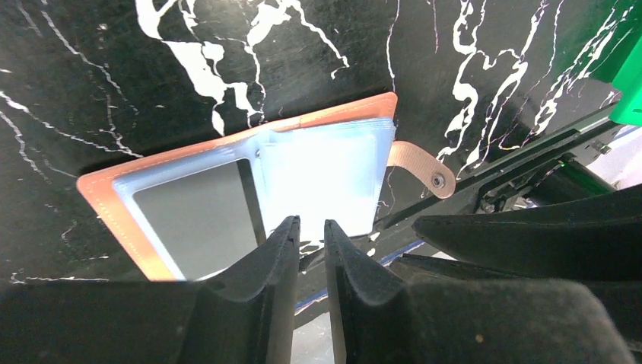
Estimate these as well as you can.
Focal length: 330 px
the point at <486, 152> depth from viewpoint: 29cm
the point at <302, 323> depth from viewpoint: 38cm
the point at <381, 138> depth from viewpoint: 17cm
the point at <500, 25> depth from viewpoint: 19cm
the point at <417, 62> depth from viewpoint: 18cm
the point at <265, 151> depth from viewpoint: 16cm
